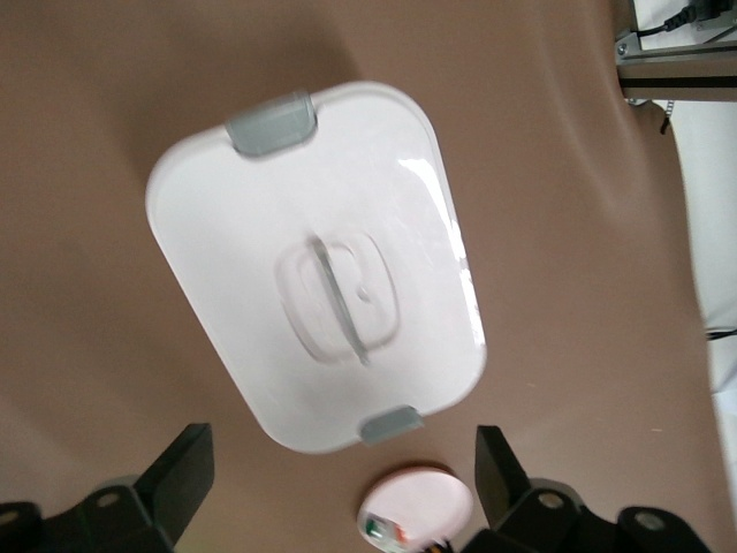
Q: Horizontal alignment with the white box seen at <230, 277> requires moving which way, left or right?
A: From what I can see, left.
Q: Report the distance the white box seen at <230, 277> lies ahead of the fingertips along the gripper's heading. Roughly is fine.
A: Around 21 cm to go.
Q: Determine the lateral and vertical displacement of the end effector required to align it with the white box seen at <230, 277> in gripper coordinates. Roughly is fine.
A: You'd move 11 cm left and 5 cm up.
